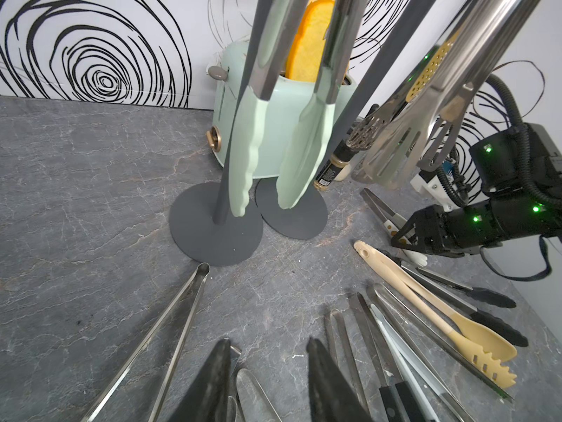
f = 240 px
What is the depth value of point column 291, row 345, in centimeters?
29.8 cm

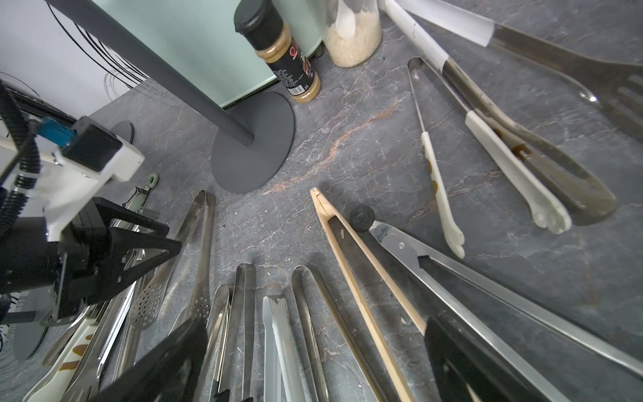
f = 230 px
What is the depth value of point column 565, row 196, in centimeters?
13.9 cm

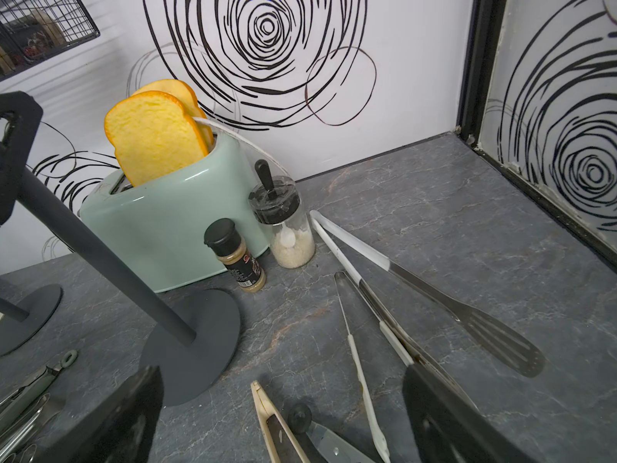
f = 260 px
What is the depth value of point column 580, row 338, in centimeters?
24.9 cm

